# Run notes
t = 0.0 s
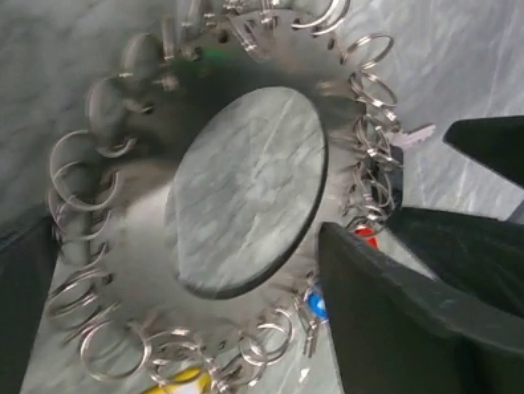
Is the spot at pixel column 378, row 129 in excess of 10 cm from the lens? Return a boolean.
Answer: true
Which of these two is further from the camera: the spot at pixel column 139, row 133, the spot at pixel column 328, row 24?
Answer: the spot at pixel column 328, row 24
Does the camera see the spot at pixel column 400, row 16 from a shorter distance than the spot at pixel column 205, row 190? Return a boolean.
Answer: false
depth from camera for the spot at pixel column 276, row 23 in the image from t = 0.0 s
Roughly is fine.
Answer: 18 cm
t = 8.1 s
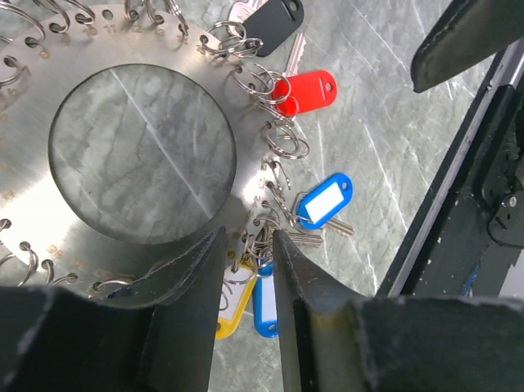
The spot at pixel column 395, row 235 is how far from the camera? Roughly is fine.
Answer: 24 cm
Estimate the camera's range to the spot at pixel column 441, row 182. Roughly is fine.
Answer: 27 cm
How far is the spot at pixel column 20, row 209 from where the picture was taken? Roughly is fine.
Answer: 13 cm
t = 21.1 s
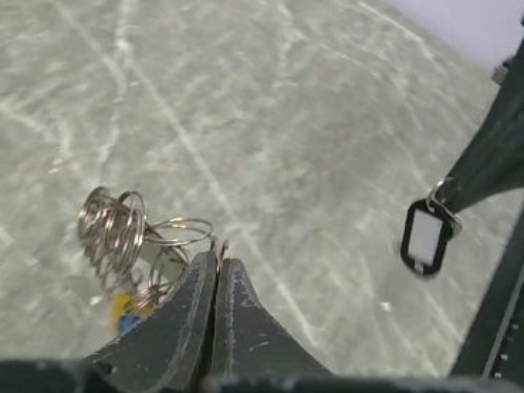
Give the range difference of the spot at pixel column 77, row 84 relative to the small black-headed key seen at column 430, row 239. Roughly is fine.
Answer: 25 cm
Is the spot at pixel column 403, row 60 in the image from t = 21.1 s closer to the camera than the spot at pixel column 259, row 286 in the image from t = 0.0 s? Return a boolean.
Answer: false
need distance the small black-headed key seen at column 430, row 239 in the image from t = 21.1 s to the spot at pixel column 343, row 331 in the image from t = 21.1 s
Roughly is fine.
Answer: 21 cm
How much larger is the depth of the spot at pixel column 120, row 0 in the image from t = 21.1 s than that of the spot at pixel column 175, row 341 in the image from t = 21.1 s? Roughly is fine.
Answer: 52 cm
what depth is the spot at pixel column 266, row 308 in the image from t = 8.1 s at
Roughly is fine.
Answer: 19 cm
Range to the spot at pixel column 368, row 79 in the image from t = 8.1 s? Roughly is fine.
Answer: 22 cm
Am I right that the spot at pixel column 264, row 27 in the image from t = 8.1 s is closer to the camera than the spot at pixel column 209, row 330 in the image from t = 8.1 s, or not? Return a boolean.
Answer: false
